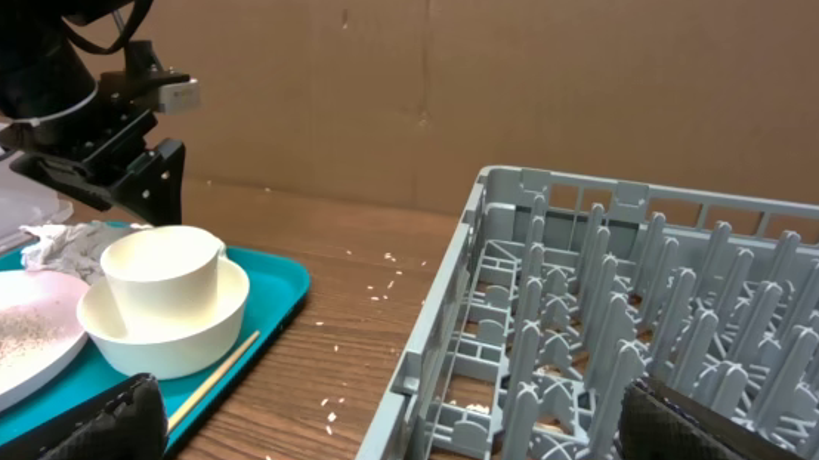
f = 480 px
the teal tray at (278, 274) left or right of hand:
left
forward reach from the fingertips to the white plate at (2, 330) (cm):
24
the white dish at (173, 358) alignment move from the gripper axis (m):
0.15 left, 0.15 down
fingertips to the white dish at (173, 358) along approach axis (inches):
7
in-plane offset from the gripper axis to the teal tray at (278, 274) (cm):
11 left, 17 down
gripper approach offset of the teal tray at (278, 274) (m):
0.34
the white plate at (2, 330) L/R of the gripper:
left
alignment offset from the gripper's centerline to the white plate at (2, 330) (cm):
31 left, 16 down
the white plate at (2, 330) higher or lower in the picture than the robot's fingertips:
higher
